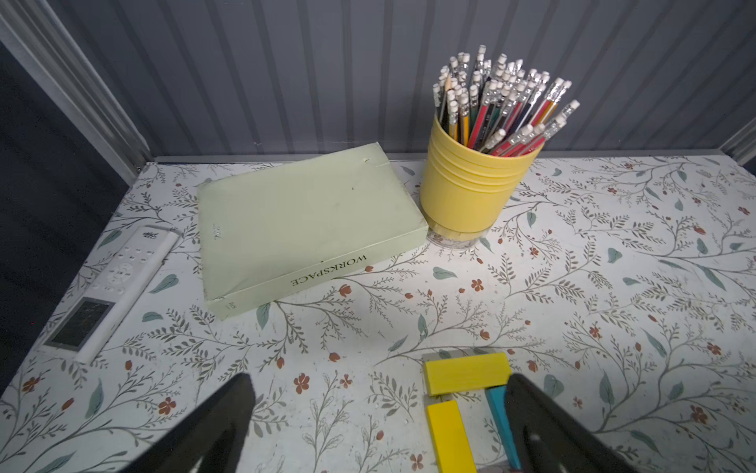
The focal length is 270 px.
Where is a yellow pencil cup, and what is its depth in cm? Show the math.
Location: (471, 192)
Opposite edges: (424, 172), (510, 197)
Apparent span = √((510 − 424)² + (197 − 172)²) = 90 px
Physical span ≈ 10.0 cm
Distance = focal length × physical span ÷ apparent span = 270 × 10.0 ÷ 90 = 30.0 cm
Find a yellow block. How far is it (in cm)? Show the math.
Location: (466, 373)
Opposite edges: (425, 379), (510, 367)
Apparent span = √((510 − 425)² + (379 − 367)²) = 86 px
Physical span ≈ 9.2 cm
Distance = focal length × physical span ÷ apparent span = 270 × 9.2 ÷ 86 = 28.9 cm
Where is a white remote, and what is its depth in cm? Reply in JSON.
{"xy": [118, 282], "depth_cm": 30.7}
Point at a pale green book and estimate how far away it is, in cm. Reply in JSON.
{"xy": [302, 229], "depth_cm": 33.4}
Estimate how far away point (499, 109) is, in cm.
26.3
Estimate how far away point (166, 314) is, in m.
0.307
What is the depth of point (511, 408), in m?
0.091
